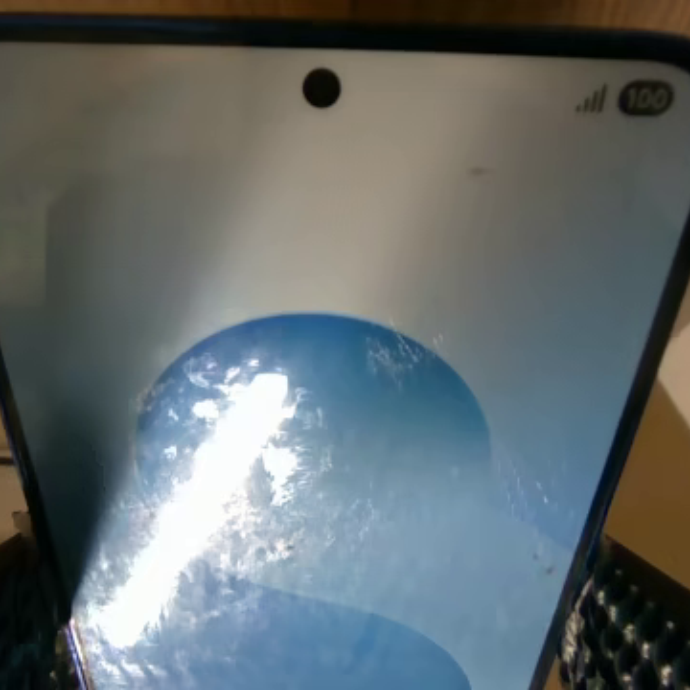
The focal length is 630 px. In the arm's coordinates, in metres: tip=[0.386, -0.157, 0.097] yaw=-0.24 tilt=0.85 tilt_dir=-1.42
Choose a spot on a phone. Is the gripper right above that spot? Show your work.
Phone: at (326, 238)
Spot straight below the gripper: (311, 565)
Error right in the picture: about 0.014 m
Error up in the picture: about 0.046 m
Picture right, in the arm's axes = (cos(yaw), sin(yaw)) = (cos(-0.24), sin(-0.24)) = (0.971, -0.238)
Picture up, in the arm's axes = (-sin(yaw), cos(yaw)) = (0.238, 0.971)
Move = error right * picture right + error up * picture up = 0.014 * (0.971, -0.238) + 0.046 * (0.238, 0.971) = (0.025, 0.041) m
Goal = tip + move = (0.386, -0.157) + (0.025, 0.041) = (0.411, -0.116) m
Distance to move = sqrt(0.025^2 + 0.041^2) = 0.048 m
Lined up (within 0.02 m)? 0.048 >= 0.02, so no
